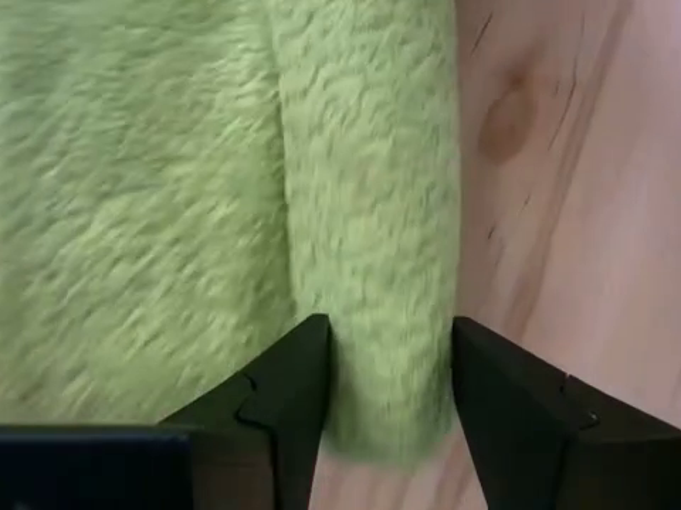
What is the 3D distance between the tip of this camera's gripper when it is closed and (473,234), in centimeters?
4.8

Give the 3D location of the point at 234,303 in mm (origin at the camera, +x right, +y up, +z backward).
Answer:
(-26, -12, -116)

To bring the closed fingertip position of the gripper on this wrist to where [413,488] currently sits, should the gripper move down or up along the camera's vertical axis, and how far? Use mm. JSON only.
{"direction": "down", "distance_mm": 50}

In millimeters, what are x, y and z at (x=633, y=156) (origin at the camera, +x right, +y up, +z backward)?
(105, 35, -159)

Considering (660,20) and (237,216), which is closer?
(237,216)

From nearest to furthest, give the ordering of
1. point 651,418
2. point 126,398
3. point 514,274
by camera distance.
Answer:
point 651,418 → point 126,398 → point 514,274

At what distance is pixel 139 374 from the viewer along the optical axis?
0.111m

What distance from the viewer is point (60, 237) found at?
106 millimetres

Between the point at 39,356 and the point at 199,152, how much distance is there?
0.194 ft

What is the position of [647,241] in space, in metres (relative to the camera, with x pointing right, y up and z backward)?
(0.113, 0.005, -0.164)

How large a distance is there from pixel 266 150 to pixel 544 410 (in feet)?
0.281

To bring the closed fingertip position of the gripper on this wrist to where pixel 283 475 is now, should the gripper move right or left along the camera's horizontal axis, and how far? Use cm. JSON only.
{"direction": "left", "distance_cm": 2.1}

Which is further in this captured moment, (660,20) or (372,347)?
(660,20)

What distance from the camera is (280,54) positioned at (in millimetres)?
107

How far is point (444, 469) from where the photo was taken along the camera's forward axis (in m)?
0.139

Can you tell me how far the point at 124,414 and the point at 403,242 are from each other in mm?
77

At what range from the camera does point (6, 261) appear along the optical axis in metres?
0.101

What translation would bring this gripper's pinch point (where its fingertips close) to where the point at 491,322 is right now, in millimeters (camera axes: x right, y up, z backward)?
(34, -1, -34)

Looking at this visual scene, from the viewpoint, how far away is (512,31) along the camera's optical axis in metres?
0.141

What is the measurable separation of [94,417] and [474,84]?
136 mm

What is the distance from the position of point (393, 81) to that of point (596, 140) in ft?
0.313

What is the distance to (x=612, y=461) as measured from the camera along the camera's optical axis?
0.164 feet

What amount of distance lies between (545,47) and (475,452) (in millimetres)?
126

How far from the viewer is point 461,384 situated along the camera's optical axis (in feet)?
0.307

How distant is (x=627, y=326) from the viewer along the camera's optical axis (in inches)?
6.39

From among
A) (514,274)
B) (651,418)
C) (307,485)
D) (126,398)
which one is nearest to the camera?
(651,418)

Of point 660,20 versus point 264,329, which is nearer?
point 264,329
